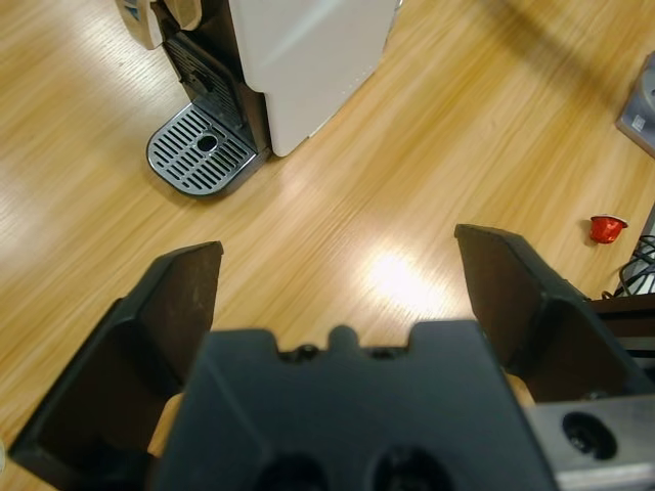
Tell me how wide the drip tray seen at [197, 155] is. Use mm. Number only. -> 88
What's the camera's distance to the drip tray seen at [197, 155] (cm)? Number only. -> 28.6
